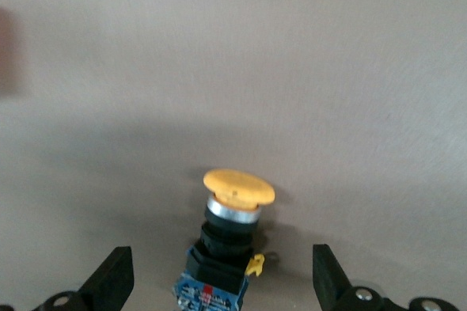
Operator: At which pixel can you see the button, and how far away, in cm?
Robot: (227,243), 15.8 centimeters
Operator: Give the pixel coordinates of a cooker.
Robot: I can't find the cooker in this picture.
